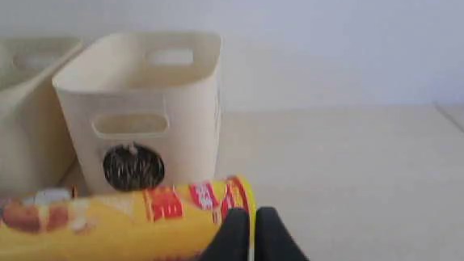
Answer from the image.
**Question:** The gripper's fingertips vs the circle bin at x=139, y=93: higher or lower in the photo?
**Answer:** lower

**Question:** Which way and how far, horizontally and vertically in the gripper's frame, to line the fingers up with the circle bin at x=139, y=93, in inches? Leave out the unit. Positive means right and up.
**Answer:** (-4.5, -1.4)

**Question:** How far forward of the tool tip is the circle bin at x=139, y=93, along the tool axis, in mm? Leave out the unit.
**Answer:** 287

